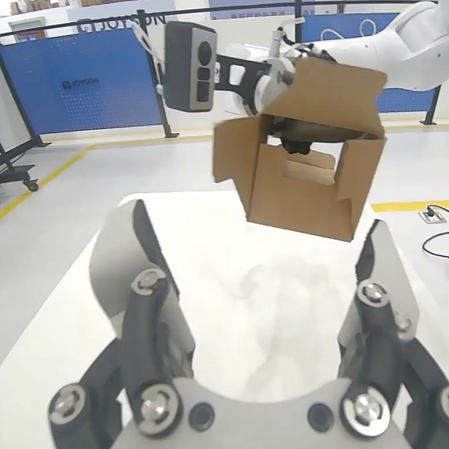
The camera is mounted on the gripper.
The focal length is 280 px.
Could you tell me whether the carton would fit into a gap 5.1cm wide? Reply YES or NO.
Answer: NO
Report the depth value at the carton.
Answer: 19.4cm
